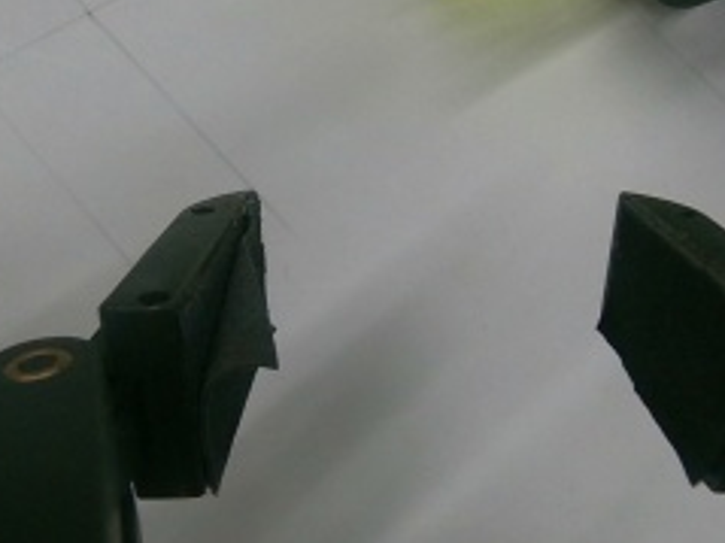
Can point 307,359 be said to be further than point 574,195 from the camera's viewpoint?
No

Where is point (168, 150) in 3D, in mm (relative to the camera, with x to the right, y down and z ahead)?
(-44, -28, 153)

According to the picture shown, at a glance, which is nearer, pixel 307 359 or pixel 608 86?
pixel 307 359

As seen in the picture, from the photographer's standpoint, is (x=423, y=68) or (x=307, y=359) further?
(x=423, y=68)

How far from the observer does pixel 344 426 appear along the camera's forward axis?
0.456 ft

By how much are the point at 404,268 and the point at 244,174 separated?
0.043m

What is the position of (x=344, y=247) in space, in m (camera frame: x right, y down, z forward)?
(-0.004, -0.005, 0.152)

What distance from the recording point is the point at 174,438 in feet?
0.263

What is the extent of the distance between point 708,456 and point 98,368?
7.4 cm

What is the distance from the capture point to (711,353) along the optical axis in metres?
0.079

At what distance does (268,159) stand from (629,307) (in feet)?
0.300

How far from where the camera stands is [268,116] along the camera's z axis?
160 mm

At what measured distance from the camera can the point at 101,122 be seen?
6.04 inches

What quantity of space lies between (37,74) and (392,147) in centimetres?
8.3

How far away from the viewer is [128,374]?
0.078 m

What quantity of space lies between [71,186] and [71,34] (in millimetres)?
39

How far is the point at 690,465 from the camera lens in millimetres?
83

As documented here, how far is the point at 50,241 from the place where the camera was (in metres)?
0.143

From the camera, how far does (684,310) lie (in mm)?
84

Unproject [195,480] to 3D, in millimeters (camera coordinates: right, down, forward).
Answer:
(-20, 26, 82)

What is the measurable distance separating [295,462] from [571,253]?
0.269 ft
